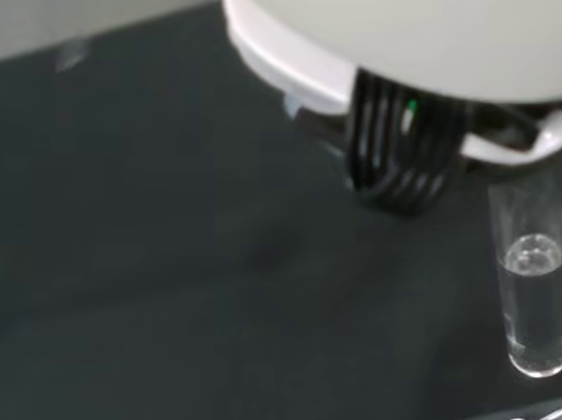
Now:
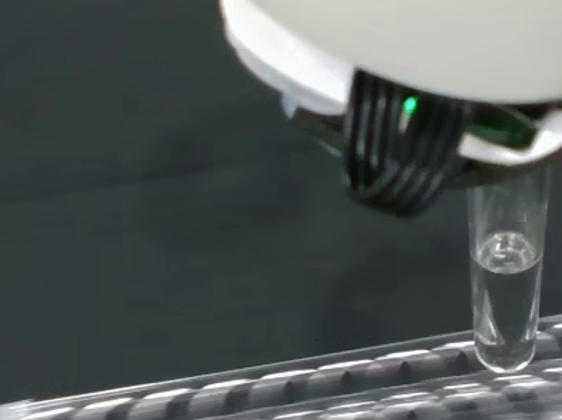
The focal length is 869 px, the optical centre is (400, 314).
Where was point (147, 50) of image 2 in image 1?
[242, 150]
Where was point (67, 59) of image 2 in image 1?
[171, 164]
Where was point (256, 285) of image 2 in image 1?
[356, 365]
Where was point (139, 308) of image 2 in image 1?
[251, 394]
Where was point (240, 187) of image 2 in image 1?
[335, 272]
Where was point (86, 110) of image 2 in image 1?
[191, 211]
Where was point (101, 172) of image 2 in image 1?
[209, 268]
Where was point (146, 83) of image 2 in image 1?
[243, 181]
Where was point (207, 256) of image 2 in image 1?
[310, 341]
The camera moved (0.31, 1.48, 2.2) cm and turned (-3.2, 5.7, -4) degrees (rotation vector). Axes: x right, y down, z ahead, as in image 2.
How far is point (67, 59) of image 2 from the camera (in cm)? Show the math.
In image 1: (171, 164)
Lens distortion: small
With the camera's turn undone = (171, 164) rotated by (3.2, -5.7, 4) degrees = (86, 88)
Disparity in y = 88 - 59 = 29 px
Pixels from centre = 88 - 314 = -226 px
Depth = (focal length × move down - pixels from centre × move ahead) / disparity = (869 × 1.48 - (-226) × 2.2) / 29 = (1286.12 - (-497.2)) / 29 = 1783.32 / 29 = 61.5 cm
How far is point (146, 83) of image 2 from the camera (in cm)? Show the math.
In image 1: (243, 181)
Lens distortion: small
With the camera's turn undone = (243, 181) rotated by (3.2, -5.7, 4) degrees = (161, 113)
Disparity in y = 113 - 83 = 30 px
Pixels from centre = 113 - 314 = -201 px
Depth = (focal length × move down - pixels from centre × move ahead) / disparity = (869 × 1.48 - (-201) × 2.2) / 30 = (1286.12 - (-442.2)) / 30 = 1728.32 / 30 = 57.6 cm
